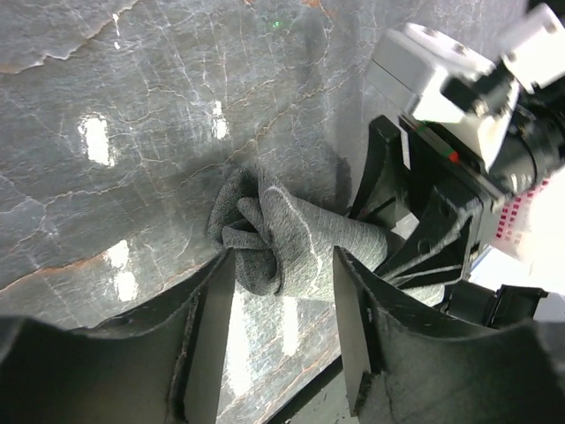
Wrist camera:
Query: How far from the camera would you say the point at (79, 140) is? Report lengths in millimeters. Answer in a sentence.
Result: It's about 130 millimetres away.
Query: what's the real distance the point at (241, 180) to the point at (79, 140)
Report lengths in millimeters. Tell me briefly.
Result: ~80 millimetres
Query: So how far away from us is the point at (87, 400) in this picture? Report lengths in millimeters. Tell me briefly.
Result: Approximately 47 millimetres.
Query: Of the point at (152, 321) and the point at (241, 180), which one is farther from the camera? Tell me briefly.
Result: The point at (241, 180), by depth.
Query: Could you check which is nearer to the camera, the point at (381, 341) or the point at (235, 226)? Tell me briefly.
Result: Going with the point at (381, 341).
Query: Need depth of the point at (109, 149) from the camera. Report lengths in millimeters. Tell me briefly.
Result: Close to 138 millimetres.
Query: distance the point at (235, 226) and the point at (87, 400)
Report lengths in millimeters. Tell me briefly.
Result: Straight line: 145 millimetres.
Query: what is distance between the point at (152, 321) and the point at (109, 149)
Report lengths in millimeters. Tell me briefly.
Result: 92 millimetres or so.
